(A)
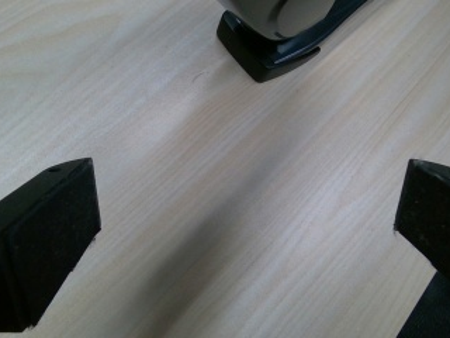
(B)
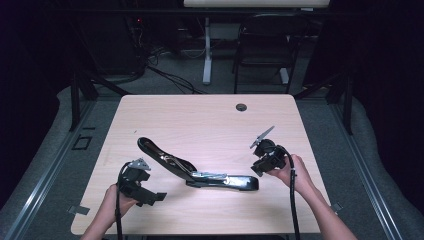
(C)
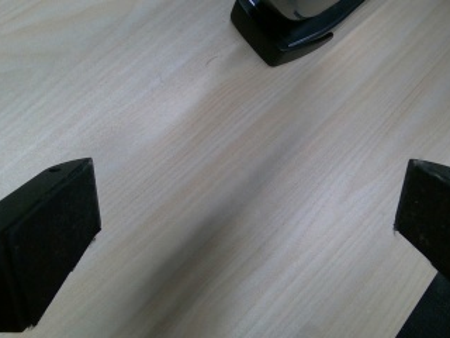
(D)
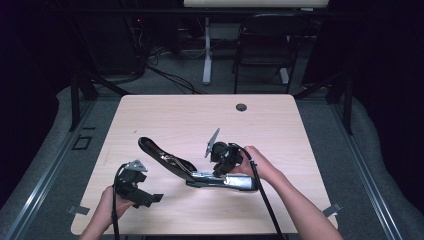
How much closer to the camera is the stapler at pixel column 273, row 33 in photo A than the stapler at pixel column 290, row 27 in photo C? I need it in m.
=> 0.049 meters
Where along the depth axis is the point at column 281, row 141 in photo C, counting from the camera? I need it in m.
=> 0.175 meters
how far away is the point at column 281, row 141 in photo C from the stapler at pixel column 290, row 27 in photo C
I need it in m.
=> 0.068 meters
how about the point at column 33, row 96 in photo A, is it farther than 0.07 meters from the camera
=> yes
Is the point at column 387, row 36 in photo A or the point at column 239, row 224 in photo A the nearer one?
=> the point at column 239, row 224 in photo A
